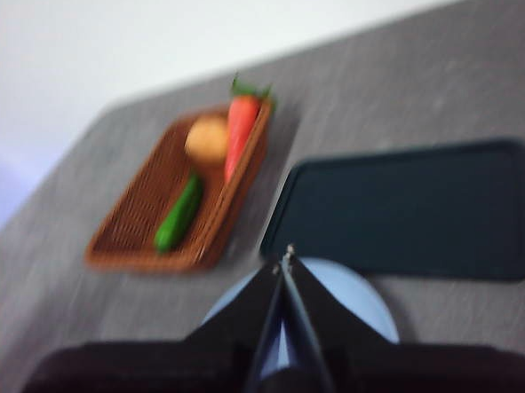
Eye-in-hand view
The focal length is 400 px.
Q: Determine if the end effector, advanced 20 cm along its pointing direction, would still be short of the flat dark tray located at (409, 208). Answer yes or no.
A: yes
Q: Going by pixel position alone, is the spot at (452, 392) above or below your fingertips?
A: below
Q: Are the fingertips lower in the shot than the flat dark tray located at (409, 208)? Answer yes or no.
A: yes
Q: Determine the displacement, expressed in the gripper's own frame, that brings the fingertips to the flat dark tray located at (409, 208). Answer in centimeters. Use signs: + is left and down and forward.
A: (-12.8, 9.4, 25.3)
